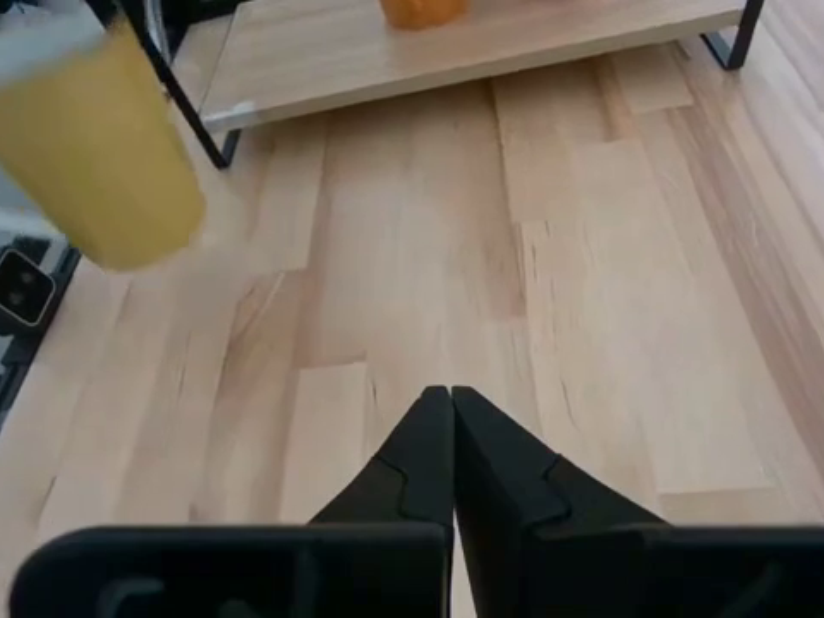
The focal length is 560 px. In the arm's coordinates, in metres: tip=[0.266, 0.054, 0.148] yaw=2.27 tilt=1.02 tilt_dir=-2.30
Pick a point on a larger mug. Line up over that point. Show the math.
Larger mug: pixel (48, 88)
Going straight down, the gripper lands at: (512, 587)
Gap right in the picture ≈ -0.168 m
Gap up in the picture ≈ 0.170 m
Picture right, in the arm's axes = (cos(yaw), sin(yaw)) = (cos(2.27), sin(2.27)) = (-0.644, 0.765)
Picture up, in the arm's axes = (-sin(yaw), cos(yaw)) = (-0.765, -0.644)
Move = gap right * picture right + gap up * picture up = -0.168 * (-0.644, 0.765) + 0.170 * (-0.765, -0.644) = (-0.022, -0.238) m
New position = tip + move = (0.266, 0.054) + (-0.022, -0.238) = (0.244, -0.184) m
Distance to move = sqrt((-0.022)^2 + (-0.238)^2) = 0.239 m
Already lined up (within 0.02 m)? 0.239 >= 0.02, so no
